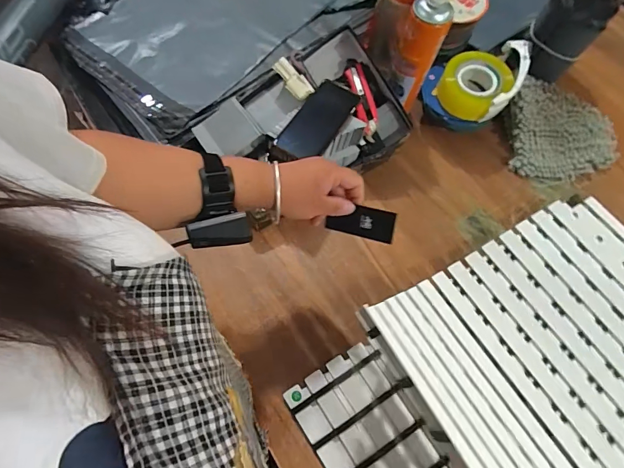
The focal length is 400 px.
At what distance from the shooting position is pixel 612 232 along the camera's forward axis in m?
0.77

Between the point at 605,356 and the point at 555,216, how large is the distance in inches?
9.45

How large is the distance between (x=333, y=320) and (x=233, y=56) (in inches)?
24.51

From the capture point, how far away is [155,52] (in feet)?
2.87

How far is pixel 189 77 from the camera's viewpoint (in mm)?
903

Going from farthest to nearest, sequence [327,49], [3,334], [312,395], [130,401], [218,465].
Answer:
1. [327,49]
2. [312,395]
3. [218,465]
4. [130,401]
5. [3,334]

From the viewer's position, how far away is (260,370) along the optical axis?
2.069 feet

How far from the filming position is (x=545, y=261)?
0.72 metres

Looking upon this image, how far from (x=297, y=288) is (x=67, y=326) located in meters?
0.52

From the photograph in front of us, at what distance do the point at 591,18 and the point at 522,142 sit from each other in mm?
237

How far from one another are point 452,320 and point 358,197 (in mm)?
285

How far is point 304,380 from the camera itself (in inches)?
23.89

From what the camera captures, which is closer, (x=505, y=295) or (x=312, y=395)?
(x=312, y=395)

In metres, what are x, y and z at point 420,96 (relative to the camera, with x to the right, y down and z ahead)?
(0.214, -0.275, 0.824)

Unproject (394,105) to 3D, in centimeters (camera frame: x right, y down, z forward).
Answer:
(14.6, -23.1, 73.7)

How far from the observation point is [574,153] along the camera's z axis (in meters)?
0.82

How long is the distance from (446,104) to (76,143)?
672 millimetres

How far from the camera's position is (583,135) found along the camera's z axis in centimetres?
82.4

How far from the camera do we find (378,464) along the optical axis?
56.6 cm

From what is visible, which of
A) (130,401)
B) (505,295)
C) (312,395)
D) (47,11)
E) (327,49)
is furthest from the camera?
(47,11)

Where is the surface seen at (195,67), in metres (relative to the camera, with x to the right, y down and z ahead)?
(-0.268, -0.381, 0.897)

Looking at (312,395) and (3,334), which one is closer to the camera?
(3,334)
